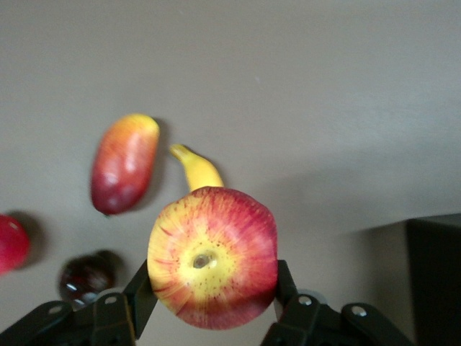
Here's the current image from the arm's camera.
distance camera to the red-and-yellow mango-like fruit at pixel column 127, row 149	12 in
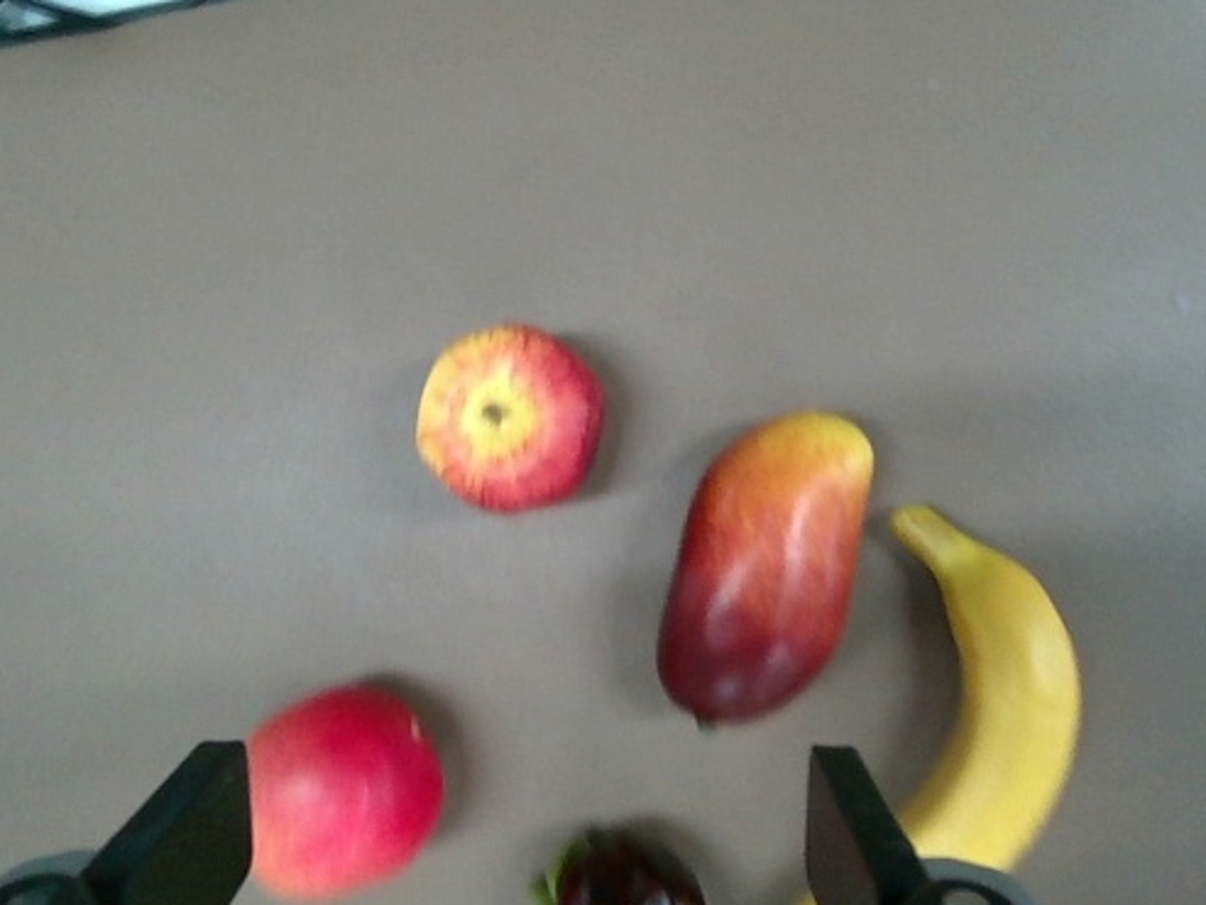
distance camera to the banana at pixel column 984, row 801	13 in
